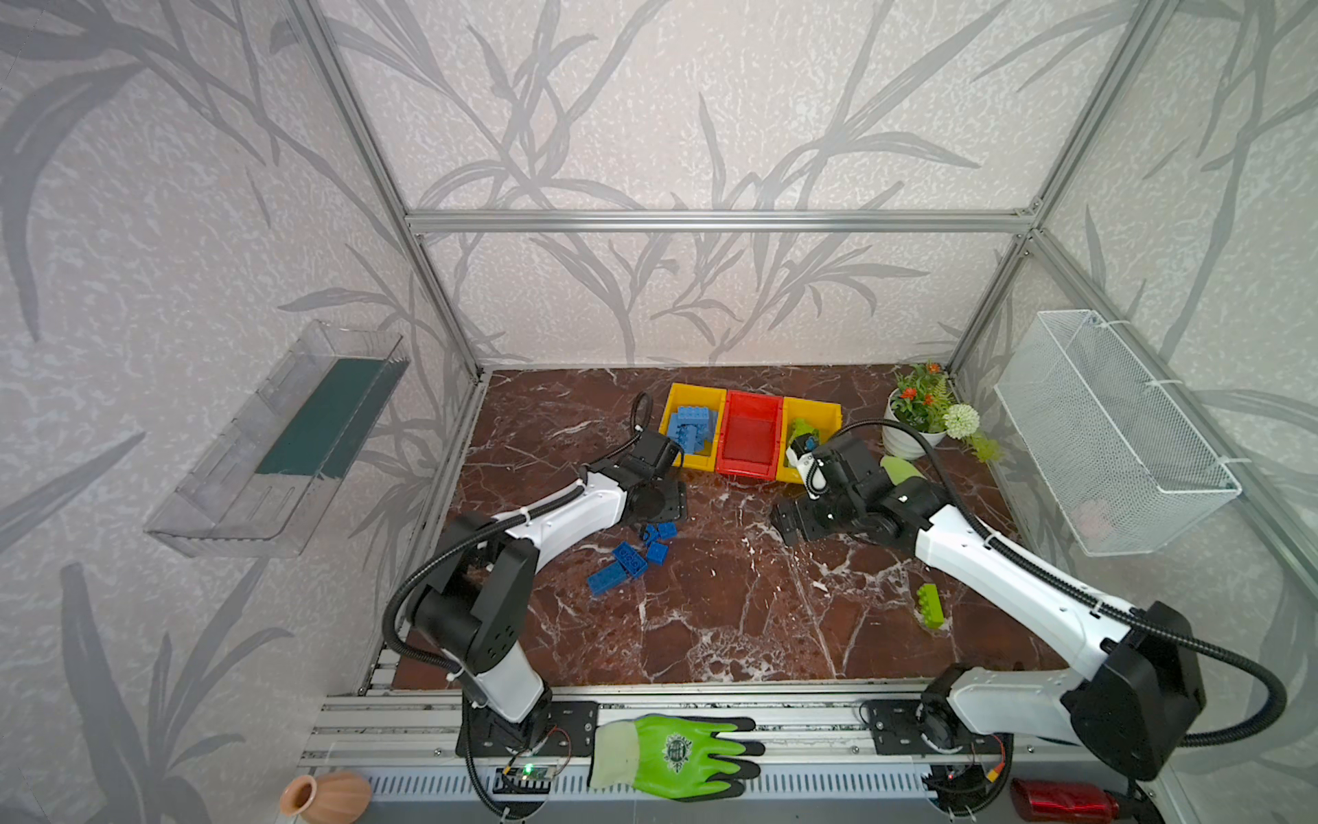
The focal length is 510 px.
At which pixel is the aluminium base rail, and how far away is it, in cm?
(385, 729), 76.1 cm
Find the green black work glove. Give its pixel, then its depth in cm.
(667, 756), 71.5 cm
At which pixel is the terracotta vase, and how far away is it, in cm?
(322, 794), 61.5 cm
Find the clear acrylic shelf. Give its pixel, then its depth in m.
(256, 491), 0.649 m
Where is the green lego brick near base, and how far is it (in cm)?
(929, 602), 84.2 cm
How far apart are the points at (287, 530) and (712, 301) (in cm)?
84.3
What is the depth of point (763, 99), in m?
0.822
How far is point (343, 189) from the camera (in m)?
0.822
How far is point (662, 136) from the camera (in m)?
0.867
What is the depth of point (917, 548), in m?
0.554
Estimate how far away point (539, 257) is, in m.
1.037
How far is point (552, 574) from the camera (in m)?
0.912
